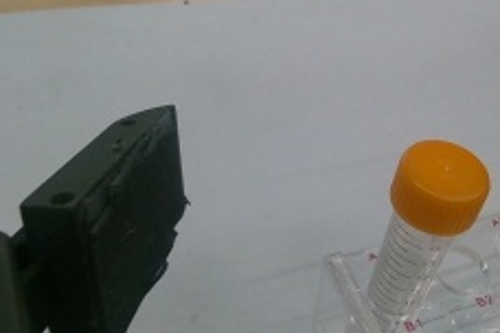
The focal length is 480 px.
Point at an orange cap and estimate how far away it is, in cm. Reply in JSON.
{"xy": [441, 185], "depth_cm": 10.3}
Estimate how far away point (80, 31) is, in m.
0.360
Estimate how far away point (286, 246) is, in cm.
22.9
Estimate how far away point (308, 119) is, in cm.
30.7
